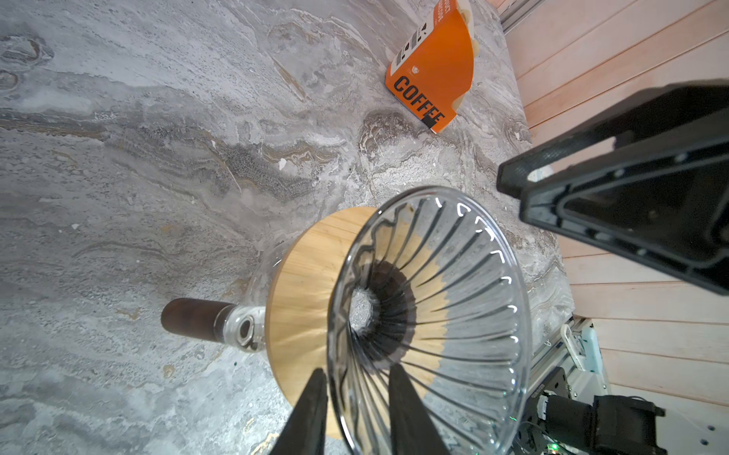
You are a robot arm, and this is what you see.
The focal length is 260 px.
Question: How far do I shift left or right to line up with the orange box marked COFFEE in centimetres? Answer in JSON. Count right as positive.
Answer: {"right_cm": 10.0}

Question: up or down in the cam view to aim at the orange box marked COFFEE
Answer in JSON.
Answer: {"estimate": "up"}

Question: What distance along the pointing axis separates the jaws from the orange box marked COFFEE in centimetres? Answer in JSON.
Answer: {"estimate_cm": 32.3}

